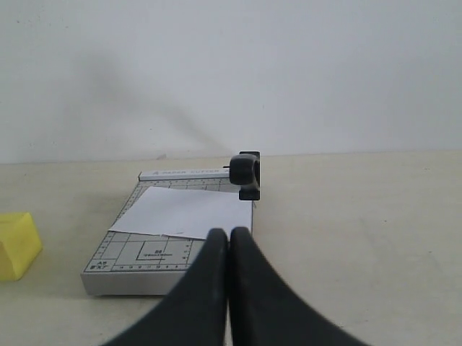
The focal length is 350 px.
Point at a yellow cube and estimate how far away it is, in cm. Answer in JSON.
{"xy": [19, 241], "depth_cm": 45.1}
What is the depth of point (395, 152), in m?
0.680
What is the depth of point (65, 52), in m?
0.666
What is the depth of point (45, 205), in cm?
61.2
